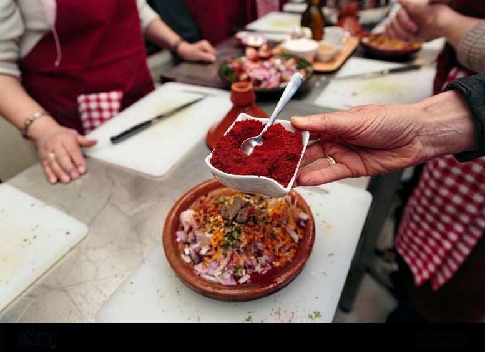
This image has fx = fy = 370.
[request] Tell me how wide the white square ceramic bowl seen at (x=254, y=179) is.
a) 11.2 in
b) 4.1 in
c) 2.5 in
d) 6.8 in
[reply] b
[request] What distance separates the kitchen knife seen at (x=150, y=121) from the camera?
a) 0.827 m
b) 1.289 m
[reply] a
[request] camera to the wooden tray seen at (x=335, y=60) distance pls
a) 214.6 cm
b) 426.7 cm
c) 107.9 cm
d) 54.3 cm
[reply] c
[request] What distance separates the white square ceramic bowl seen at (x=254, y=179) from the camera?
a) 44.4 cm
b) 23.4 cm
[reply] a
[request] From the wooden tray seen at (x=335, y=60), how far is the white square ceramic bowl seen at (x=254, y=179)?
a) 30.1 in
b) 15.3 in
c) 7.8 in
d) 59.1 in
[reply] a
